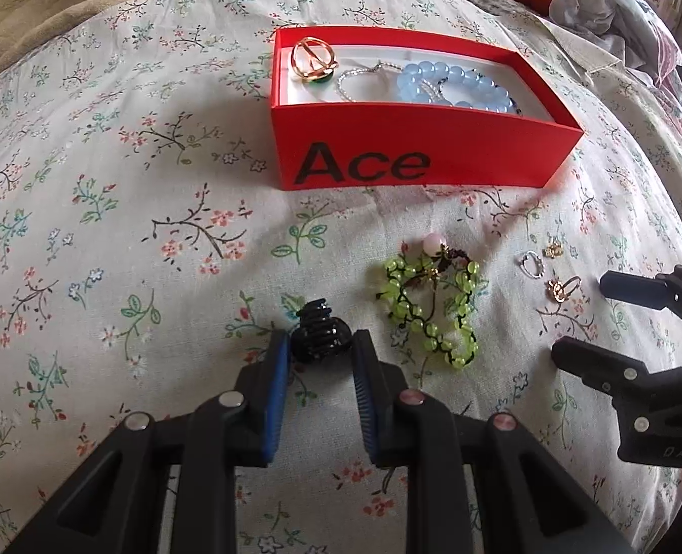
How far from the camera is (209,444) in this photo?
0.059 m

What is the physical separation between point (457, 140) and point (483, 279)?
0.229 feet

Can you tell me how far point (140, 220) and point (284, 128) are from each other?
0.302 feet

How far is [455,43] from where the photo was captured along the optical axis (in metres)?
0.161

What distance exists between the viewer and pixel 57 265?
121mm

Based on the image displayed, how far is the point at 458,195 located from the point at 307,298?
10.0 cm

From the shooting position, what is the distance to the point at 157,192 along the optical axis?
5.91 inches

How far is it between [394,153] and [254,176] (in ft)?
0.254

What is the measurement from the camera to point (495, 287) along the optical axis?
0.467ft

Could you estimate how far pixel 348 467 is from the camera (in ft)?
0.342

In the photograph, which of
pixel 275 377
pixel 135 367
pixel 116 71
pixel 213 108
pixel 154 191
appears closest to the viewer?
pixel 275 377

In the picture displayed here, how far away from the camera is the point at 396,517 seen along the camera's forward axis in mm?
95

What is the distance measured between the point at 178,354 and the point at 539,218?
204mm

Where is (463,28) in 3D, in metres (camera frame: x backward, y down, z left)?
(-0.311, -0.345, -0.182)

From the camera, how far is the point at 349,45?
0.529ft

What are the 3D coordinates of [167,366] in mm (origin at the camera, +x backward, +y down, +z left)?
(-115, 39, 73)

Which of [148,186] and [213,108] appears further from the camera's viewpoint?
[213,108]

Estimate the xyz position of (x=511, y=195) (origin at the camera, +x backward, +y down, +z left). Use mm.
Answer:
(-172, -50, -109)

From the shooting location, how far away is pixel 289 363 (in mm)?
116

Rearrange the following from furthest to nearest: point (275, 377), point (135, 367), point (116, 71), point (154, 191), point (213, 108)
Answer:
point (116, 71)
point (213, 108)
point (154, 191)
point (135, 367)
point (275, 377)

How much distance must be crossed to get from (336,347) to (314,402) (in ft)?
0.083

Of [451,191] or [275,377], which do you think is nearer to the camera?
[275,377]

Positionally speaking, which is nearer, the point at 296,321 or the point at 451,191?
the point at 296,321
